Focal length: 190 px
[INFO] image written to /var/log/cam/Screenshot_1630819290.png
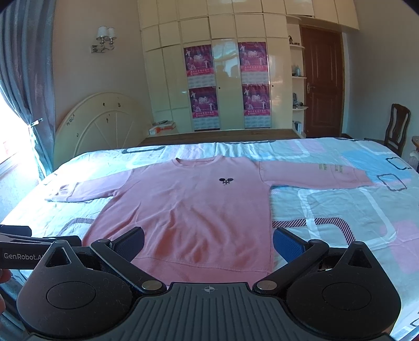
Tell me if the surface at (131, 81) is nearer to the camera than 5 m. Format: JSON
{"estimate": true}
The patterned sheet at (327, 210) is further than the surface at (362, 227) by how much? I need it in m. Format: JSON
{"estimate_m": 0.08}
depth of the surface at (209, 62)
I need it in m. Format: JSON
{"estimate_m": 2.37}
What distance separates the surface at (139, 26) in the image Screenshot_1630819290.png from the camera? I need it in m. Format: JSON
{"estimate_m": 2.10}
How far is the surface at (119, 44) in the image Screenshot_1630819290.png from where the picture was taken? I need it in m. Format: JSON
{"estimate_m": 1.74}
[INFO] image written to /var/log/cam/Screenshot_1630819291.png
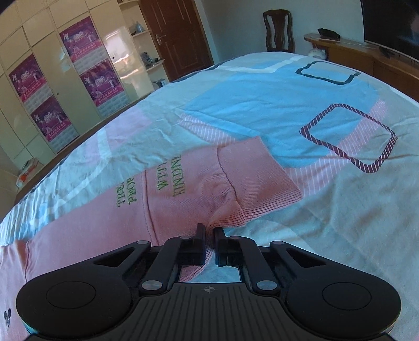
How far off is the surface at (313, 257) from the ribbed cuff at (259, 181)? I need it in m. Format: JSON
{"estimate_m": 0.11}
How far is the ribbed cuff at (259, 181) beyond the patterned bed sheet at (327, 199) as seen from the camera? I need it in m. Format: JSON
{"estimate_m": 0.03}
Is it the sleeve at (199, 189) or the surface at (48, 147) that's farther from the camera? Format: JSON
{"estimate": "surface at (48, 147)"}
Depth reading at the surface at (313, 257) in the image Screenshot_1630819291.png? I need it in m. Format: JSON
{"estimate_m": 0.07}
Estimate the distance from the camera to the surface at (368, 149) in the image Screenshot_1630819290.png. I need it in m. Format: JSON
{"estimate_m": 0.68}
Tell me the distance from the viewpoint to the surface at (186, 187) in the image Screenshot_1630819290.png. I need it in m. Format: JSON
{"estimate_m": 0.62}
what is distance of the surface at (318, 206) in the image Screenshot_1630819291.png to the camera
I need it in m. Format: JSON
{"estimate_m": 0.15}
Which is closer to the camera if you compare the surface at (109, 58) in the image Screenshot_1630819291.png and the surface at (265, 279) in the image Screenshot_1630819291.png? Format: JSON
{"estimate": "surface at (265, 279) in the image Screenshot_1630819291.png"}
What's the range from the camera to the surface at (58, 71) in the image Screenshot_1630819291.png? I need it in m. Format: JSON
{"estimate_m": 1.42}
